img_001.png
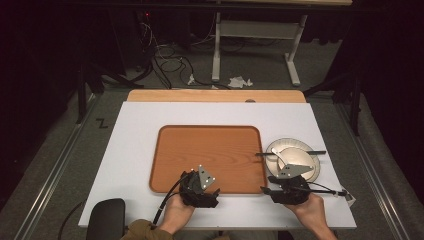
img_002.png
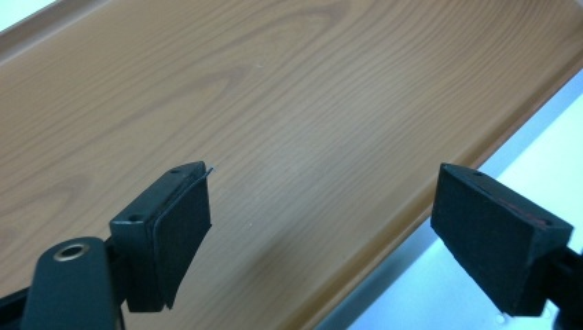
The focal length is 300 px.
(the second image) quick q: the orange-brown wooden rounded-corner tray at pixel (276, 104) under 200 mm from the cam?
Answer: Yep.
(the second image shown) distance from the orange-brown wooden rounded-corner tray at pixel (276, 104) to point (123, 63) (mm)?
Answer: It's about 107 mm.
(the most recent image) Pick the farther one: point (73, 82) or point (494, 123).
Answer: Point (73, 82) is the farther one.
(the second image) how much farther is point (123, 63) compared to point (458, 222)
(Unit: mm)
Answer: It's 104 mm farther away.
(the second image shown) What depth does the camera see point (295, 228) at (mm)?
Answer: 128 mm.
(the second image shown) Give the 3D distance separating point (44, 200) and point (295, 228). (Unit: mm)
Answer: 130 mm
